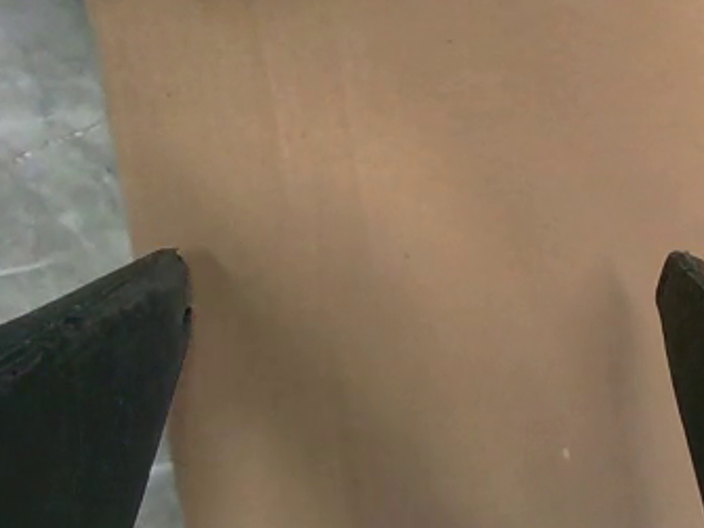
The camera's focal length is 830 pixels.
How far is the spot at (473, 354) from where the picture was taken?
17.2 centimeters
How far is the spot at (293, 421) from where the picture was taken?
16.6 centimeters
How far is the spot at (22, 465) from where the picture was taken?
10.2 centimeters
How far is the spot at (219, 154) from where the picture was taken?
15.9 centimeters
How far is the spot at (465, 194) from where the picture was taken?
16.6 centimeters
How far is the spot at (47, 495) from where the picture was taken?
10.8 centimeters
